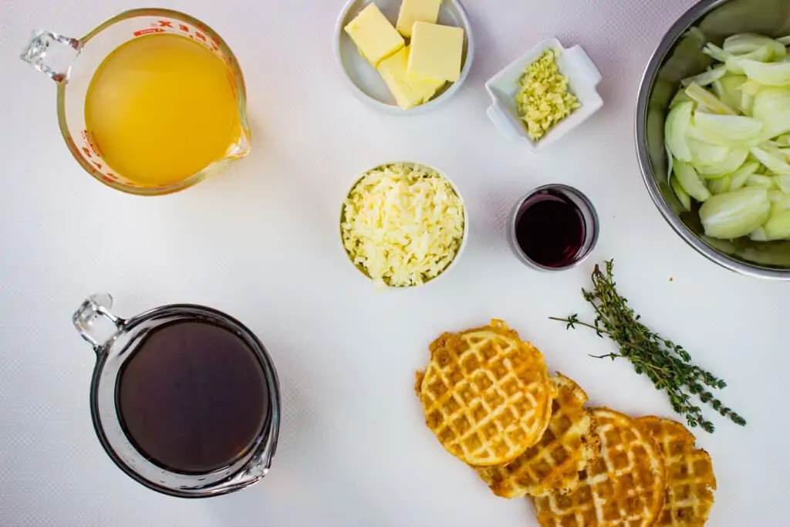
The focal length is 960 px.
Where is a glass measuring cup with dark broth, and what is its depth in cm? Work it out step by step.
Location: (181, 397)
Edges: (83, 302), (263, 476)
Size in the image = √((263 - 83)² + (476 - 302)²) = 250 px
Physical size ≈ 17.0 cm
Distance = focal length · physical size / size in the image = 960 · 17.0 / 250 = 65.3 cm
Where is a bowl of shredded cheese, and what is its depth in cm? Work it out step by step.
Location: (403, 225)
Edges: (340, 222), (467, 227)
Size in the image = √((467 - 340)² + (227 - 222)²) = 127 px
Physical size ≈ 8.8 cm
Distance = focal length · physical size / size in the image = 960 · 8.8 / 127 = 66.5 cm
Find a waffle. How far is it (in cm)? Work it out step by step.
Location: (485, 395)
Edges: (467, 330), (504, 463)
Size in the image = √((504 - 467)² + (463 - 330)²) = 138 px
Physical size ≈ 9.8 cm
Distance = focal length · physical size / size in the image = 960 · 9.8 / 138 = 68.2 cm
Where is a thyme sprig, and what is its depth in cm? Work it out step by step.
Location: (651, 353)
Edges: (582, 290), (744, 424)
Size in the image = √((744 - 582)² + (424 - 290)²) = 210 px
Physical size ≈ 15.3 cm
Distance = focal length · physical size / size in the image = 960 · 15.3 / 210 = 69.9 cm
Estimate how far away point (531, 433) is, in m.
0.672
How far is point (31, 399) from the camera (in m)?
0.714
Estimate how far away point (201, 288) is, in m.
0.711
